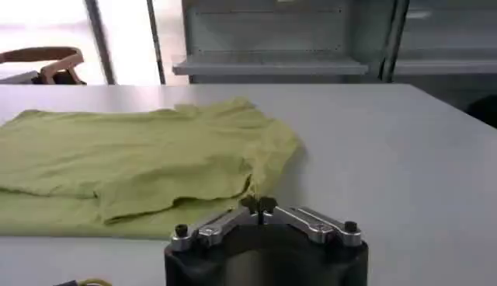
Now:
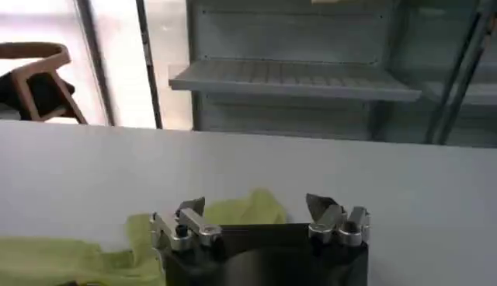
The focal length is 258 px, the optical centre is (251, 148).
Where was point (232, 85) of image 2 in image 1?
[223, 69]
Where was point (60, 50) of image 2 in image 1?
[74, 52]
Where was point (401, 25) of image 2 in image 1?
[356, 17]
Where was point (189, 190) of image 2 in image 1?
[199, 102]
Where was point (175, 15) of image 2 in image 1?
[172, 17]
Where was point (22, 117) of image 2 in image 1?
hidden
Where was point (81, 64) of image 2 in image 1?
[92, 63]
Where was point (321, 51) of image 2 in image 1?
[294, 41]
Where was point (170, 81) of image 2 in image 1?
[173, 68]
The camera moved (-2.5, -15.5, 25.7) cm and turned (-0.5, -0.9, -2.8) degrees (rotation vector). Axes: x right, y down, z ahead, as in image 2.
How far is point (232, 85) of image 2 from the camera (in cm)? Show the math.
Same point in image 1: (223, 69)
Lens distortion: small
With the camera's turn undone = (223, 69) rotated by (0.5, 0.9, 2.8) degrees = (231, 65)
Parallax in y = 65 - 85 = -20 px
Pixels from centre = 65 - 148 = -83 px
Depth = (focal length * move down - pixels from centre * move ahead) / parallax = (258 * (-15.5) - (-83) * 25.7) / (-20) = (-3999 - (-2133.1)) / (-20) = -1865.9 / (-20) = 93.3 cm
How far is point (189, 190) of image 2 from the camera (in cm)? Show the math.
Same point in image 1: (199, 102)
Lens distortion: small
With the camera's turn undone = (199, 102) rotated by (0.5, 0.9, 2.8) degrees = (205, 97)
Parallax in y = 97 - 190 = -93 px
Pixels from centre = 97 - 148 = -51 px
Depth = (focal length * move down - pixels from centre * move ahead) / parallax = (258 * (-15.5) - (-51) * 25.7) / (-93) = (-3999 - (-1310.7)) / (-93) = -2688.3 / (-93) = 28.9 cm
